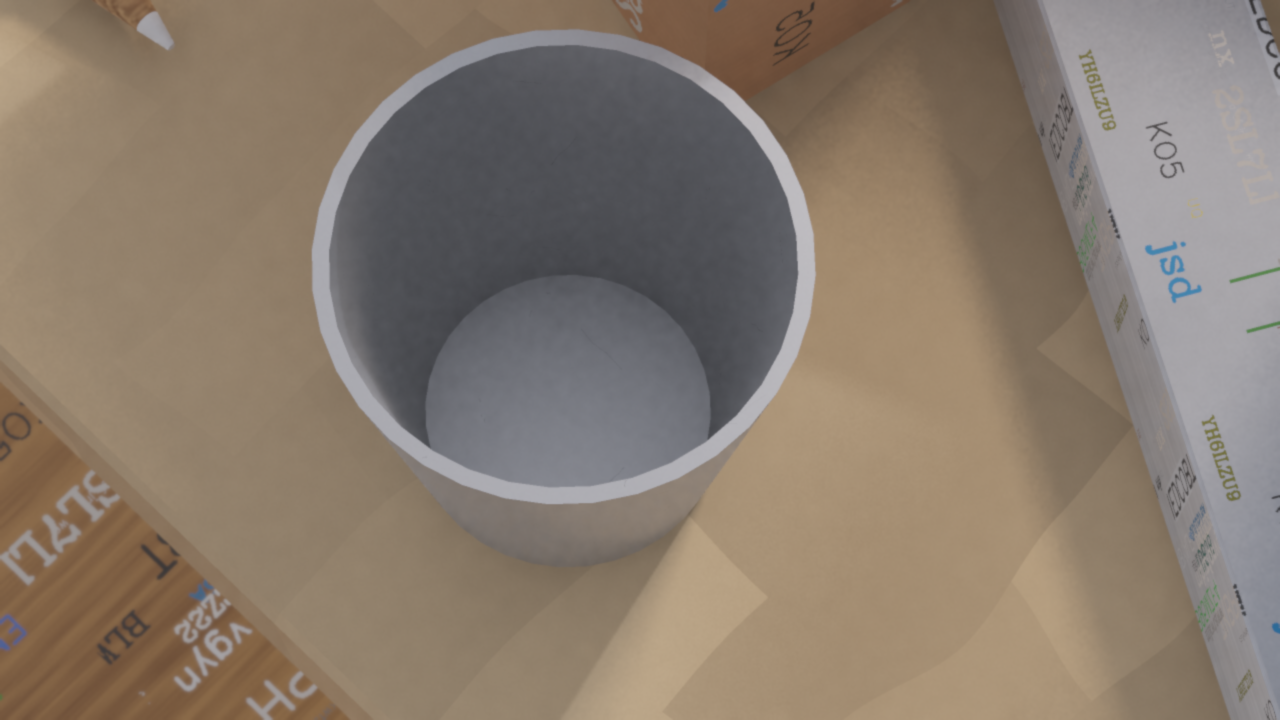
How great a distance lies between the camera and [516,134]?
2.446 ft

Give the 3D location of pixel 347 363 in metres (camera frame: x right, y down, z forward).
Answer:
(-0.051, 0.001, 0.700)

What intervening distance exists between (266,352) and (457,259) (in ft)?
0.16

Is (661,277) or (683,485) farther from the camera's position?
(661,277)

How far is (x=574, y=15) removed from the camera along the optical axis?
32.26 inches

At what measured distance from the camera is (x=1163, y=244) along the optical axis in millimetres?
763

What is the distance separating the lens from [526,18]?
2.688 ft

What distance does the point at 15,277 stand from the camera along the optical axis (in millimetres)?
801

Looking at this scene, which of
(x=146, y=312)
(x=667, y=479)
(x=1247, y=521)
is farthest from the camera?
(x=146, y=312)

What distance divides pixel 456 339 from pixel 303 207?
0.04 metres

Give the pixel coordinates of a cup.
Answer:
(564, 286)

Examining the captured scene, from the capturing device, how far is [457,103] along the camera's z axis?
72.8cm

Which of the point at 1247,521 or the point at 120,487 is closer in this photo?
the point at 1247,521

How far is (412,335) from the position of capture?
2.534 ft

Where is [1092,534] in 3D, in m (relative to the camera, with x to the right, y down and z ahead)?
(0.089, 0.034, 0.786)

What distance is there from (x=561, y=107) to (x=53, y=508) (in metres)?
0.99

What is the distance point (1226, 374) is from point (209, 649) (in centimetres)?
97.7

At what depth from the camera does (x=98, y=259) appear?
2.632 ft
